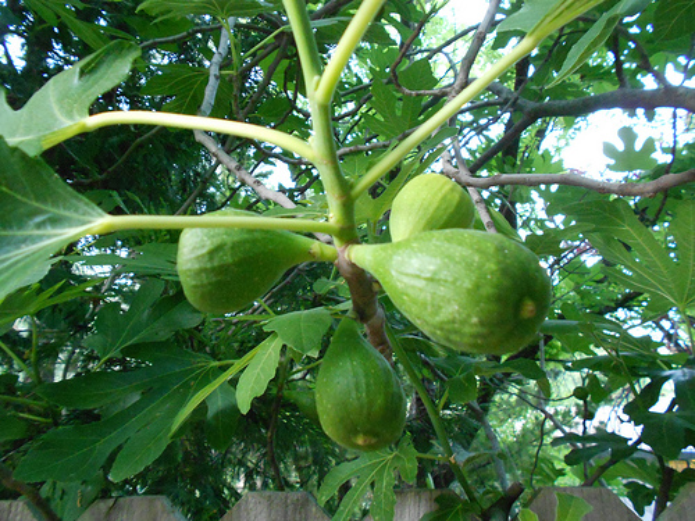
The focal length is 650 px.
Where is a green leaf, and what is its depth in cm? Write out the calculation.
Location: (121, 424)
Endpoints: (25, 480), (211, 363)
Apparent size = sqrt((211 - 25)**2 + (480 - 363)**2) = 220 px
True size ~ 11.0 cm
Distance = focal length * true size / apparent size = 650 * 11.0 / 220 = 32.5 cm
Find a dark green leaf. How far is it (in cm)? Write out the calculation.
Location: (141, 320)
Endpoints: (85, 341), (189, 304)
Apparent size = sqrt((189 - 85)**2 + (341 - 304)**2) = 110 px
True size ~ 6.3 cm
Distance = focal length * true size / apparent size = 650 * 6.3 / 110 = 37.2 cm
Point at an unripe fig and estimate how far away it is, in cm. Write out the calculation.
Location: (463, 286)
Endpoints: (348, 252), (545, 313)
Apparent size = sqrt((545 - 348)**2 + (313 - 252)**2) = 206 px
True size ~ 6.0 cm
Distance = focal length * true size / apparent size = 650 * 6.0 / 206 = 18.9 cm
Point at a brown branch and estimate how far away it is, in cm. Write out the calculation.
Location: (366, 303)
Endpoints: (342, 246), (391, 360)
Apparent size = sqrt((391 - 342)**2 + (360 - 246)**2) = 124 px
True size ~ 4.8 cm
Distance = focal length * true size / apparent size = 650 * 4.8 / 124 = 25.2 cm
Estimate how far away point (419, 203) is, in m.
0.244
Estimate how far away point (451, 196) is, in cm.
24.6
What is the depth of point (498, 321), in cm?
18.6
